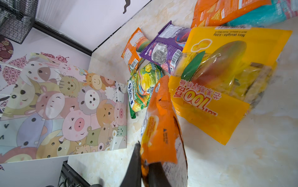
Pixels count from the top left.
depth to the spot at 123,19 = 59.6 cm
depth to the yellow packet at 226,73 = 15.8 cm
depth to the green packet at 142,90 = 30.1 cm
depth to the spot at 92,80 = 29.6 cm
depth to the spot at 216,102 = 15.8 cm
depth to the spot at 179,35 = 25.7 cm
